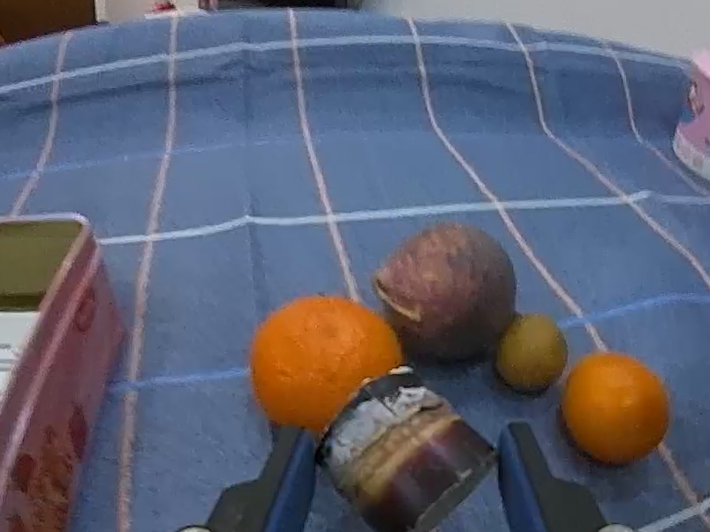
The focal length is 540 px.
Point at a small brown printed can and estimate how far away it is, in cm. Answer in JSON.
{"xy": [407, 460], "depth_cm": 10.7}
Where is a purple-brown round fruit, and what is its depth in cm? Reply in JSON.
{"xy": [450, 291], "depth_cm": 17.0}
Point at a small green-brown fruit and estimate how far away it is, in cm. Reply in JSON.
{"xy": [529, 352], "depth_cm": 17.7}
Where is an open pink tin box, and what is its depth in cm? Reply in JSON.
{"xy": [59, 404], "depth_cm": 13.1}
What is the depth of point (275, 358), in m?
0.15
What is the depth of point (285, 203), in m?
0.26
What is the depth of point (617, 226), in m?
0.28
